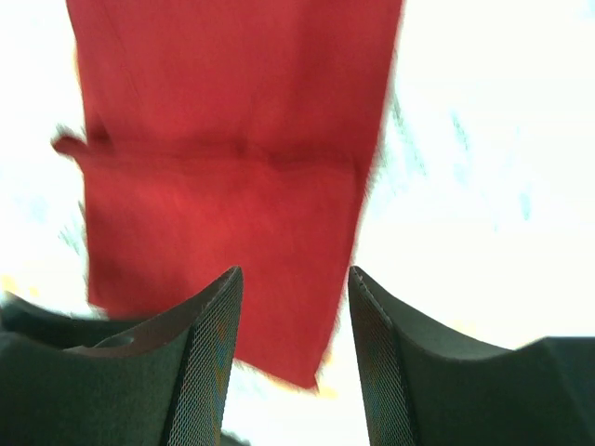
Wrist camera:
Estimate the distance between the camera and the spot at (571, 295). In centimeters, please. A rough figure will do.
24 cm
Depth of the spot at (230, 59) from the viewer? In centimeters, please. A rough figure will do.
24 cm
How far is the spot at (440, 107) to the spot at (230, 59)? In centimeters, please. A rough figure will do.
14 cm
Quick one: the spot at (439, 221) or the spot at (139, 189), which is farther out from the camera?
The spot at (139, 189)
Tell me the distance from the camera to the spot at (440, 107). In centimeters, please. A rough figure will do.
22 cm
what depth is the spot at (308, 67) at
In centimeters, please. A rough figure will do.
23 cm
